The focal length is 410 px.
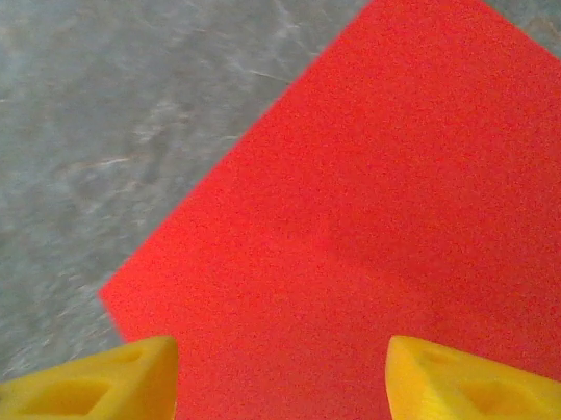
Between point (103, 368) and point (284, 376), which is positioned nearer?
point (103, 368)

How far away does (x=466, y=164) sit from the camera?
0.131 meters

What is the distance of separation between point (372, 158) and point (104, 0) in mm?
162

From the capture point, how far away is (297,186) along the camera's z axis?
155 millimetres

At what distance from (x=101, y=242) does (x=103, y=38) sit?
102 millimetres

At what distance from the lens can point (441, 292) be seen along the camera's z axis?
0.434ft

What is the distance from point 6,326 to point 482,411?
234 mm

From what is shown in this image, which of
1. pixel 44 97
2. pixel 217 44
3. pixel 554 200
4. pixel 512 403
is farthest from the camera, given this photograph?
pixel 44 97

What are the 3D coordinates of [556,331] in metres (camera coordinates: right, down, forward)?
(0.081, 0.036, 0.119)

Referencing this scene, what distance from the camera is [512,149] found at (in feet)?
0.414

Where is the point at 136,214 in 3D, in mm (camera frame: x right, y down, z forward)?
(-66, 2, 186)

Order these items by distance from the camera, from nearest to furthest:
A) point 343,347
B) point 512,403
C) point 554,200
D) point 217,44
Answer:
point 512,403 → point 554,200 → point 343,347 → point 217,44

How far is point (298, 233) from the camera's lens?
0.153 metres

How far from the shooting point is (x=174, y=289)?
0.573 ft

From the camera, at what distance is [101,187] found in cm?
19.6

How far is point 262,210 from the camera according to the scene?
0.160 meters

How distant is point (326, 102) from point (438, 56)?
0.136 ft

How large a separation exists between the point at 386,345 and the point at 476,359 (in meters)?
0.064

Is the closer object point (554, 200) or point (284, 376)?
point (554, 200)

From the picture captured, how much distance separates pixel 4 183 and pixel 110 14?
111mm

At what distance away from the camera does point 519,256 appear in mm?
124

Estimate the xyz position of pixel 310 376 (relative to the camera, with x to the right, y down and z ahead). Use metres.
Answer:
(0.011, 0.061, 0.148)
